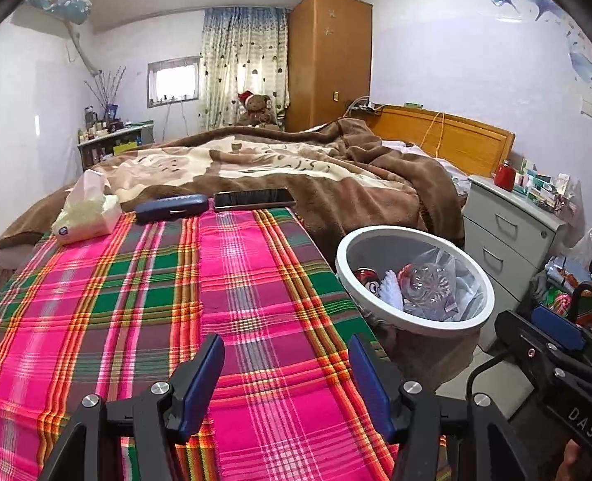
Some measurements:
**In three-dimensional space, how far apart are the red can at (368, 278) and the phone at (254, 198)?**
10.5 inches

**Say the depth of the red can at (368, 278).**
14.2 inches

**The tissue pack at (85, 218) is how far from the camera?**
13.6 inches

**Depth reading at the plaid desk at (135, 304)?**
9.2 inches

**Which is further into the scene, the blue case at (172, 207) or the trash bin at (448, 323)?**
the blue case

